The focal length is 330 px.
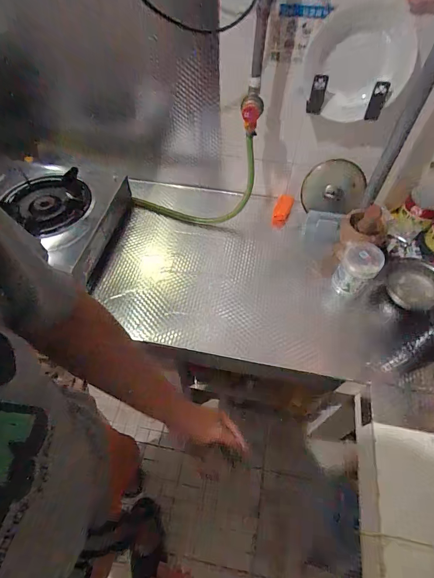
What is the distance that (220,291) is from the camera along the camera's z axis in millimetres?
916

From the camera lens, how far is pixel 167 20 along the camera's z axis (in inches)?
23.44

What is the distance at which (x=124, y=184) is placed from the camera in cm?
91.8

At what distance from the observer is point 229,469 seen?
1.233 m

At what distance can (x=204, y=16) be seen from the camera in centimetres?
58.1

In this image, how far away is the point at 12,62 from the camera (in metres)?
0.881

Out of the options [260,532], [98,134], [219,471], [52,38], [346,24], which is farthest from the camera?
[219,471]

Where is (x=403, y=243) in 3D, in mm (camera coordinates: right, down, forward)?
(467, -113, 827)

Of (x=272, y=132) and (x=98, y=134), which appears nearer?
(x=272, y=132)

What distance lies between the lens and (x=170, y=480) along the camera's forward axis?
1240 mm

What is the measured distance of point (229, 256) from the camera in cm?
90.5

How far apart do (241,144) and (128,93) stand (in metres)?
0.319

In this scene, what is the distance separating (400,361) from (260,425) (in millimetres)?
666

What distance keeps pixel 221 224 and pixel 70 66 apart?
555 mm

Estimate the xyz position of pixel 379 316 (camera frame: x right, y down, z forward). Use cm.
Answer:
(38.6, 6.5, 78.7)

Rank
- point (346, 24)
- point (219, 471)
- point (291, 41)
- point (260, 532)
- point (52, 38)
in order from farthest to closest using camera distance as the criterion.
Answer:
point (219, 471) > point (260, 532) > point (52, 38) > point (291, 41) > point (346, 24)

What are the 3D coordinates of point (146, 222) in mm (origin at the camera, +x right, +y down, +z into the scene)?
(-189, -177, 886)

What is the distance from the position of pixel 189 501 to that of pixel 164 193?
43.20 inches

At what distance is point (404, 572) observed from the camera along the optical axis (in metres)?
0.514

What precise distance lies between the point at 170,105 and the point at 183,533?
1364 mm

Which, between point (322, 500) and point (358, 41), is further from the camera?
point (322, 500)

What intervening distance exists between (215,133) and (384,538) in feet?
3.026

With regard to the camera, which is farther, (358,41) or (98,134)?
(98,134)
